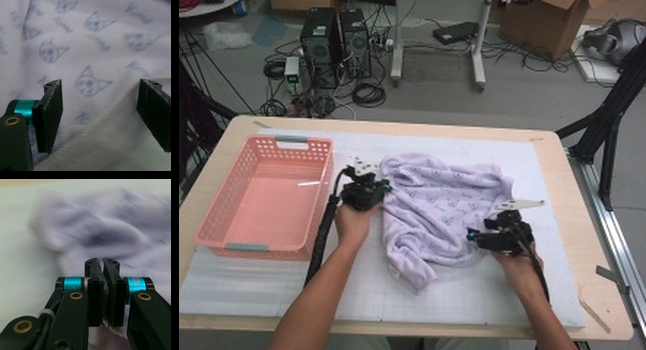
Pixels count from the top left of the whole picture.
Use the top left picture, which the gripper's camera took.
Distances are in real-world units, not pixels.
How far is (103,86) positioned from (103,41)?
0.175ft

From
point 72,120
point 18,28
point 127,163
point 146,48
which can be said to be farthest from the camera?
point 18,28

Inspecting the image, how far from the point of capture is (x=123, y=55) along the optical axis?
0.492 ft

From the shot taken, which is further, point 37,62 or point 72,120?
point 37,62

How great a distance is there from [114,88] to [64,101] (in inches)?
1.77

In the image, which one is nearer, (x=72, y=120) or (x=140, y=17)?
(x=72, y=120)

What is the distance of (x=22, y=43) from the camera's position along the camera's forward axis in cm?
16.6

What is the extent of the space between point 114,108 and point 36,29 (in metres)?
0.13

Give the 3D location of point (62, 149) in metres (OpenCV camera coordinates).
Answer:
(-0.014, 0.041, 0.100)

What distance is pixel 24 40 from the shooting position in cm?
17.1

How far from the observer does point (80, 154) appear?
10.0 centimetres

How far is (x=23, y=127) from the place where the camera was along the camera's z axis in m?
0.06

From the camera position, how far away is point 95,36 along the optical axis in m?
0.17

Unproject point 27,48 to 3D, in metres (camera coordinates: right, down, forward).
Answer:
(-0.063, -0.040, 0.167)

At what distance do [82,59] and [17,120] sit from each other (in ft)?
0.33

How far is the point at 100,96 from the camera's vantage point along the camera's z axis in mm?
134

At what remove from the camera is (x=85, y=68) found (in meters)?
0.15

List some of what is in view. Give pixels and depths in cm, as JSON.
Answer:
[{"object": "cloth", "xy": [101, 39], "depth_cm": 16.4}]
